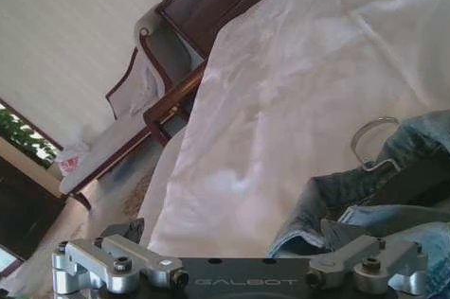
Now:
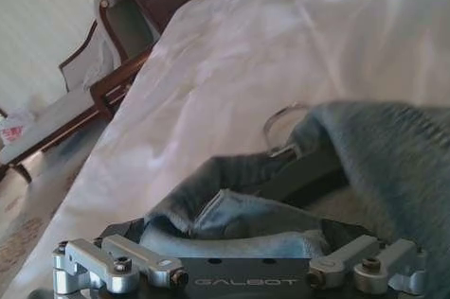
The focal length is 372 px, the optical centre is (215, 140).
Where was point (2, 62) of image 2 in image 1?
[54, 99]
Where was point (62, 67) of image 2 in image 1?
[108, 97]
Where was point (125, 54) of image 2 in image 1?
[168, 77]
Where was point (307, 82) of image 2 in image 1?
[385, 95]
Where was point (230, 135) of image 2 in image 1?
[316, 153]
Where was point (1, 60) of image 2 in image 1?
[53, 97]
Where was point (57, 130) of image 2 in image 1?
[110, 157]
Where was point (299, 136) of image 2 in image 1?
[393, 149]
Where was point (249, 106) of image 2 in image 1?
[329, 123]
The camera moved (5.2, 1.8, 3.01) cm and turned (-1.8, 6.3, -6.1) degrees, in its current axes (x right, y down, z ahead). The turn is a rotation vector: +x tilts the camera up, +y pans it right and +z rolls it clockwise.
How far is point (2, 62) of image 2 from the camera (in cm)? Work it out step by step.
Same point in image 1: (54, 99)
Lens distortion: small
With the camera's turn undone = (54, 99) rotated by (1.8, -6.3, 6.1) degrees = (8, 64)
Parallax in x = 8 − 2 = 6 px, too small to triangulate
Depth ≈ 358.1 cm
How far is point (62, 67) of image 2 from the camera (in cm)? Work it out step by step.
Same point in image 1: (108, 97)
Lens distortion: small
With the camera's turn undone = (108, 97) rotated by (1.8, -6.3, 6.1) degrees = (68, 69)
Parallax in x = 68 − 62 = 6 px, too small to triangulate
Depth ≈ 354.7 cm
